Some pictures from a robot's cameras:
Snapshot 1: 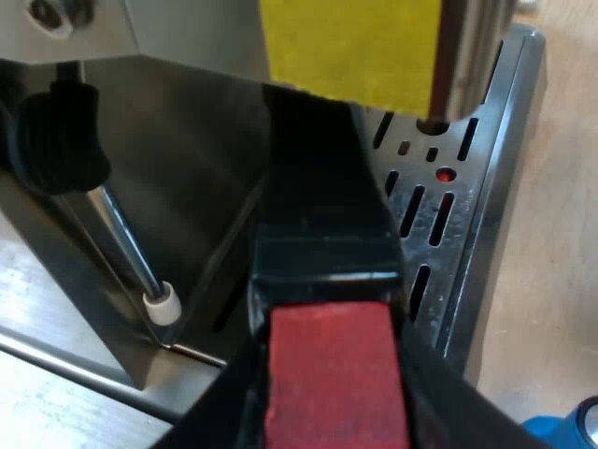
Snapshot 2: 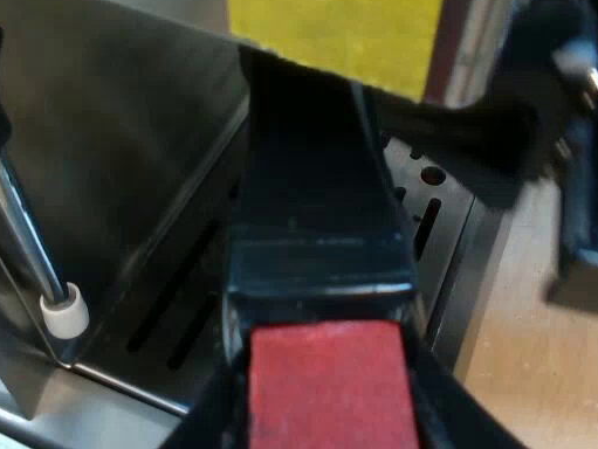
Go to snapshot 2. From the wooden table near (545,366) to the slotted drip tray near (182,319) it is 6.6in.
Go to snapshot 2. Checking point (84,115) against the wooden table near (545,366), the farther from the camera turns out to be the wooden table near (545,366).
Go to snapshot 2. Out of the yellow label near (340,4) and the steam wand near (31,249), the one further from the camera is the steam wand.
